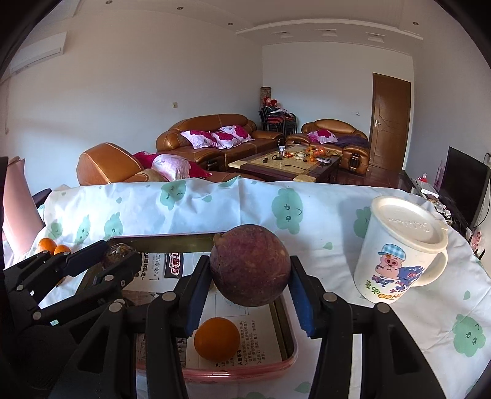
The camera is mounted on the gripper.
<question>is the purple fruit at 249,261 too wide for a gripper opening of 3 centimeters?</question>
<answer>yes</answer>
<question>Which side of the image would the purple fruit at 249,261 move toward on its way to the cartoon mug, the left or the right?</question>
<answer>right</answer>
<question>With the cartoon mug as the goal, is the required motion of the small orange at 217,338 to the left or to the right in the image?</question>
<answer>right</answer>
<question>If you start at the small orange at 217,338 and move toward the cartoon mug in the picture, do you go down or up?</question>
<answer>up</answer>
